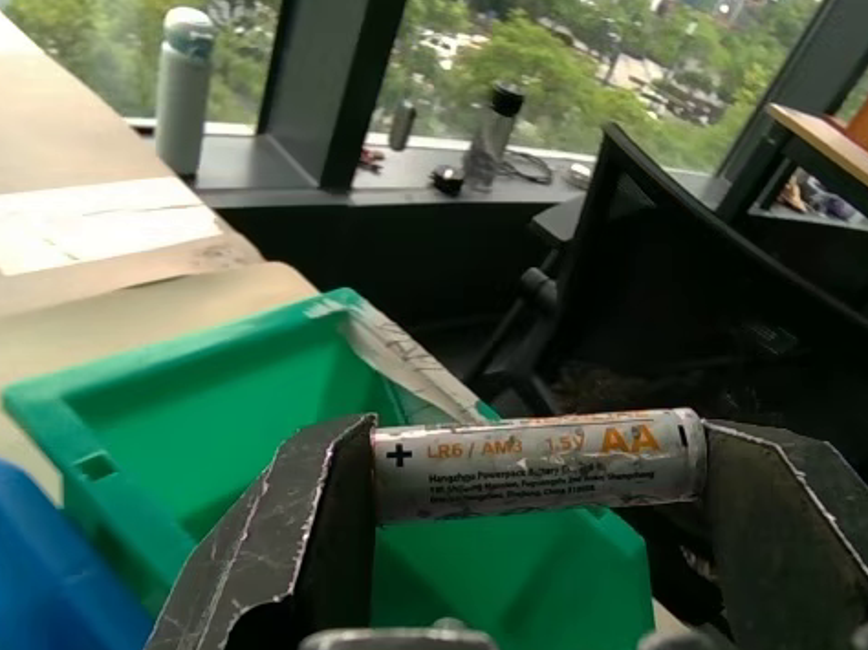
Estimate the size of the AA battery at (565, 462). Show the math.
True span ≈ 4.6 cm
Edges: (376, 477), (707, 452)
Apparent span = sqrt((707 - 376)^2 + (477 - 452)^2) = 332 px
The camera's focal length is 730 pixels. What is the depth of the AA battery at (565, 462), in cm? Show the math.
Depth = focal length * true span / apparent span = 730 * 4.6 / 332 = 10.1 cm
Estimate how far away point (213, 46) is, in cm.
93.5
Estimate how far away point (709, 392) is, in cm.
83.4
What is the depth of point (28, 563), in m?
0.163
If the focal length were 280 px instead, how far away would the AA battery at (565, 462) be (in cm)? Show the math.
Depth = focal length * true span / apparent span = 280 * 4.6 / 332 = 3.9 cm
